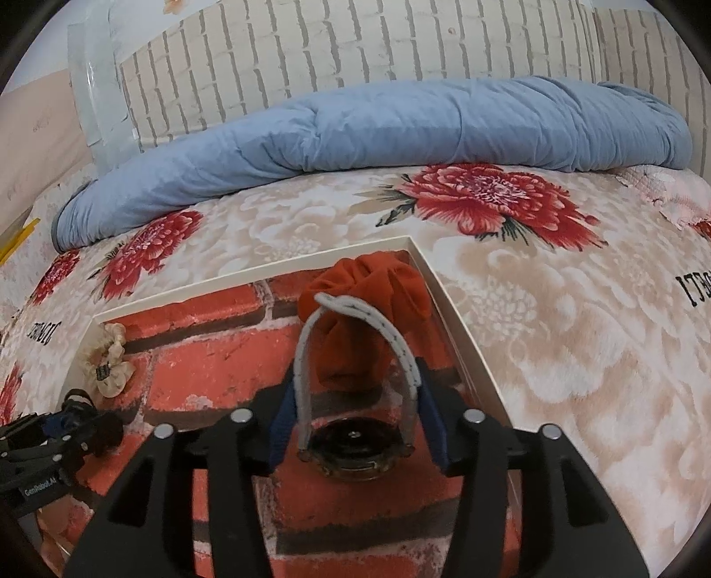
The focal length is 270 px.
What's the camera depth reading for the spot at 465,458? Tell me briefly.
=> Roughly 61 mm.
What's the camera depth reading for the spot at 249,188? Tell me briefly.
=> Roughly 464 mm.
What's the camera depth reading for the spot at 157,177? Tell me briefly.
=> Roughly 434 mm.
